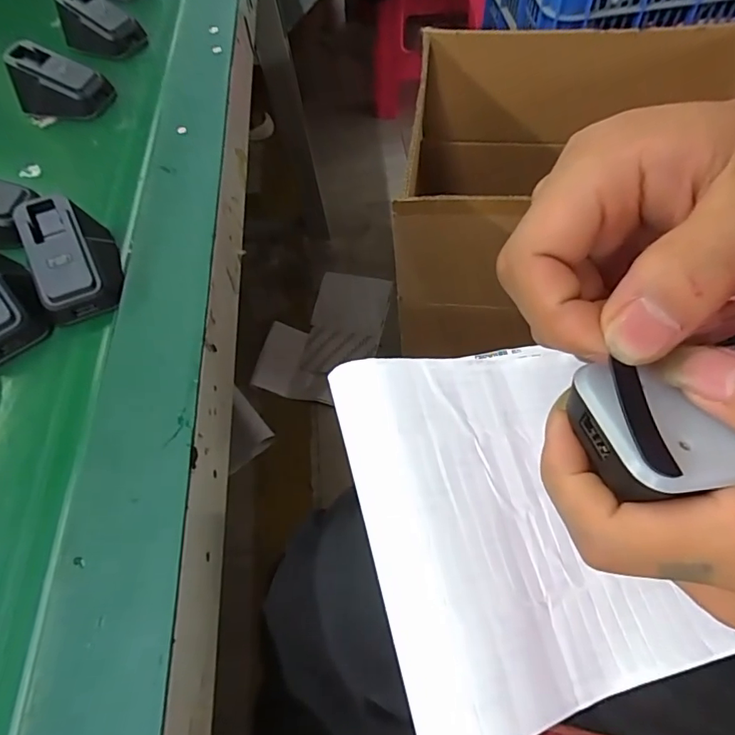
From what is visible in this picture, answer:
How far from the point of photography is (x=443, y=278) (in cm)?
64.1

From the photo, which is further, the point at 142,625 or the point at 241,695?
the point at 241,695

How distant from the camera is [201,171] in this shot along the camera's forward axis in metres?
0.350

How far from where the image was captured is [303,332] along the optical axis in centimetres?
115.4

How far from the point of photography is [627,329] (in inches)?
5.06

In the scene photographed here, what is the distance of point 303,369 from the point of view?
3.637ft

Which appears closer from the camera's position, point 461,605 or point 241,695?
point 461,605

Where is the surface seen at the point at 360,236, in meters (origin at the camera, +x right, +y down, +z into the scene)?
(-0.016, -0.348, 1.306)

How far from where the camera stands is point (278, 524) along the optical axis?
94.8 cm

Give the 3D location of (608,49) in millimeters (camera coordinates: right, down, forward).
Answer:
(341, -449, 677)

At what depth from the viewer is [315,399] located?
3.477 ft

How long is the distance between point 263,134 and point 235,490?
3.681ft

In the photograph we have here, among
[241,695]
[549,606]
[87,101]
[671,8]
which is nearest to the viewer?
[549,606]

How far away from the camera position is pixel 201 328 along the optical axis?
10.77 inches

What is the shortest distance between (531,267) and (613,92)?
0.760 metres

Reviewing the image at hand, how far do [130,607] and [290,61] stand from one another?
901 mm

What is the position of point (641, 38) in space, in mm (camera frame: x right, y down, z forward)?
(380, -456, 662)

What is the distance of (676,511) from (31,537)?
258mm

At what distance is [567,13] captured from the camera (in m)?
0.661

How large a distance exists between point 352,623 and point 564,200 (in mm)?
196

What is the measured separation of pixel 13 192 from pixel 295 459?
747 millimetres

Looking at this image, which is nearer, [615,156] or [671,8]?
[615,156]

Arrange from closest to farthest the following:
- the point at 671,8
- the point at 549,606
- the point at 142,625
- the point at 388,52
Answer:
the point at 142,625 < the point at 549,606 < the point at 671,8 < the point at 388,52
